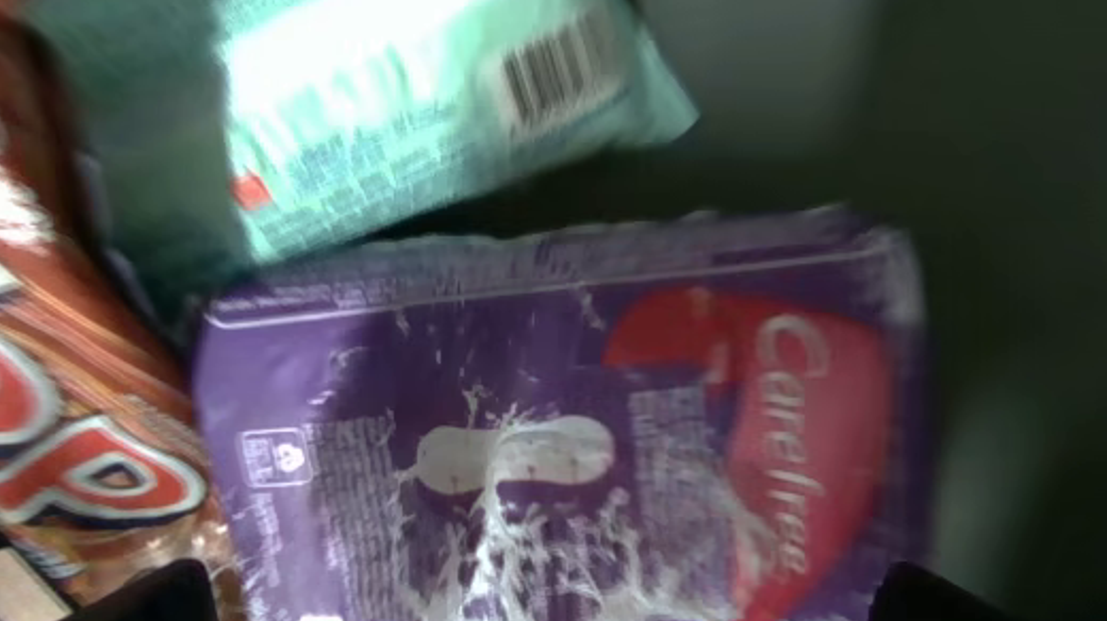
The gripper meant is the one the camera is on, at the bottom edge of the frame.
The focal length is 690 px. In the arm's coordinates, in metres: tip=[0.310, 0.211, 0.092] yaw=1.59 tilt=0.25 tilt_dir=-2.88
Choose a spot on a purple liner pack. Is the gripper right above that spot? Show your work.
Purple liner pack: pixel (567, 432)
Spot straight below the gripper: (539, 535)
Error right in the image ~ 0.004 m
Error up in the image ~ 0.017 m
Image right, in the arm's axes = (cos(yaw), sin(yaw)) = (cos(1.59), sin(1.59)) = (-0.019, 1.000)
Image up, in the arm's axes = (-sin(yaw), cos(yaw)) = (-1.000, -0.019)
Move = error right * image right + error up * image up = 0.004 * (-0.019, 1.000) + 0.017 * (-1.000, -0.019) = (-0.017, 0.004) m
Target = tip + move = (0.310, 0.211) + (-0.017, 0.004) = (0.293, 0.215) m
Length of the move = sqrt((-0.017)**2 + 0.004**2) = 0.017 m
Lined up (within 0.02 m)? 0.017 < 0.02, so yes
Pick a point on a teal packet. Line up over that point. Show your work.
Teal packet: pixel (311, 103)
Spot straight below the gripper: (539, 535)
Error right in the image ~ -0.040 m
Error up in the image ~ 0.070 m
Image right, in the arm's axes = (cos(yaw), sin(yaw)) = (cos(1.59), sin(1.59)) = (-0.019, 1.000)
Image up, in the arm's axes = (-sin(yaw), cos(yaw)) = (-1.000, -0.019)
Move = error right * image right + error up * image up = -0.040 * (-0.019, 1.000) + 0.070 * (-1.000, -0.019) = (-0.069, -0.041) m
Target = tip + move = (0.310, 0.211) + (-0.069, -0.041) = (0.241, 0.170) m
Length of the move = sqrt((-0.069)**2 + (-0.041)**2) = 0.080 m
Lined up already (within 0.02 m)? 0.080 >= 0.02, so no
